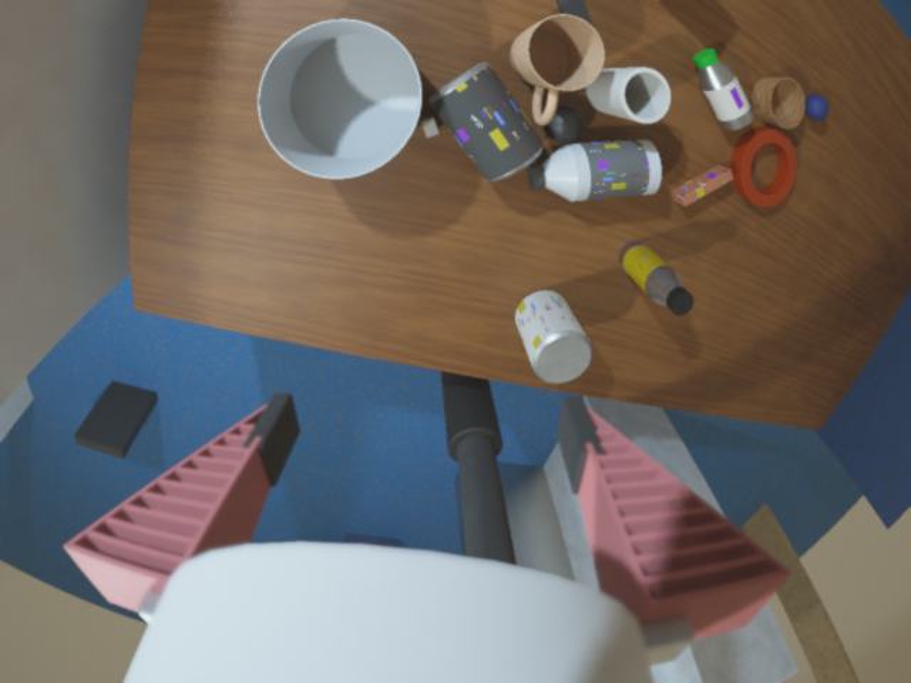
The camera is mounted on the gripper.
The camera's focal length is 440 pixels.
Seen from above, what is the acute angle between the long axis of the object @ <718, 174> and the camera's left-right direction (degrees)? 32°.
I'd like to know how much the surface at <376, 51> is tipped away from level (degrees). 0°.
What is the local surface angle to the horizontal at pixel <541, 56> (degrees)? 0°.
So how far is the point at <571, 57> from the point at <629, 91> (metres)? 0.08 m.
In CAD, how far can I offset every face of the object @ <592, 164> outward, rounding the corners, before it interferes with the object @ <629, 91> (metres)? 0.03 m.
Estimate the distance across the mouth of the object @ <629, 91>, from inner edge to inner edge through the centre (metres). 0.05 m.
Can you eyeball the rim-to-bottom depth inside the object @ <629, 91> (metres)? 0.09 m.
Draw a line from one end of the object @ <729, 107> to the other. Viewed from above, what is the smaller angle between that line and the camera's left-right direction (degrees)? 49°.
